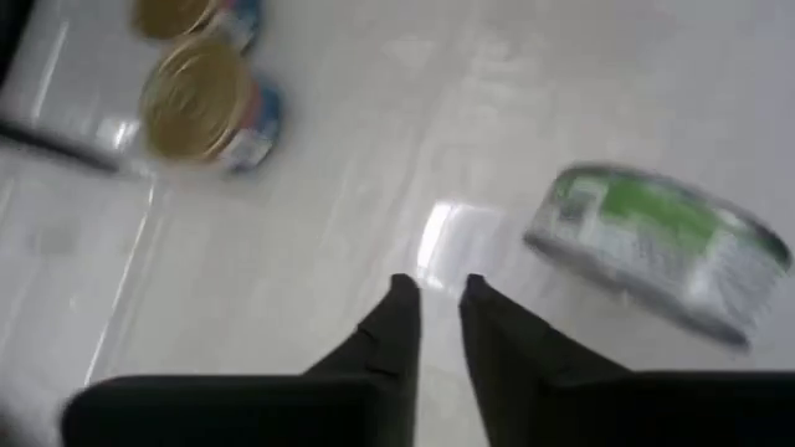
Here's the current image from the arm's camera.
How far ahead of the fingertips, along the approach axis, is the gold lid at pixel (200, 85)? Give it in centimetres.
17.1

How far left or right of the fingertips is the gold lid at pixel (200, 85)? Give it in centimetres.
13.8 left

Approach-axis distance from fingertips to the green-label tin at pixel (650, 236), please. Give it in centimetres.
1.9

